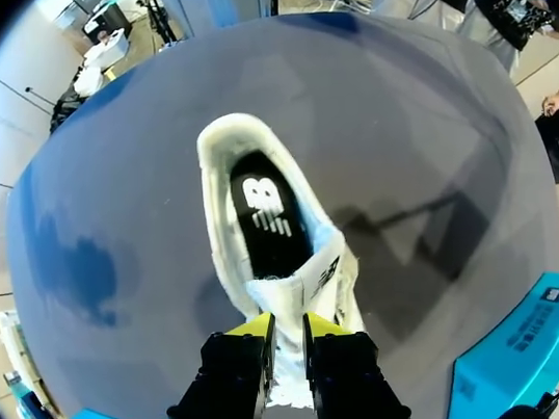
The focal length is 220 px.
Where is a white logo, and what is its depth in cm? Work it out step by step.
Location: (261, 192)
Edge pixels: (257, 180), (274, 232)
Apparent size = √((274 - 257)² + (232 - 180)²) = 55 px
Physical size ≈ 4.9 cm
Distance from the camera = focal length · physical size / apparent size = 220 · 4.9 / 55 = 19.6 cm
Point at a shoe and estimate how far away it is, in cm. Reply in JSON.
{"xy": [284, 260], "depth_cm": 19.6}
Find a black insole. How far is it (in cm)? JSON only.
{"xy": [272, 226], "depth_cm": 19.2}
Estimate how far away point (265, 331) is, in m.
0.094
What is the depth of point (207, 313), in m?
0.222
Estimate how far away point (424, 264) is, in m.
0.228
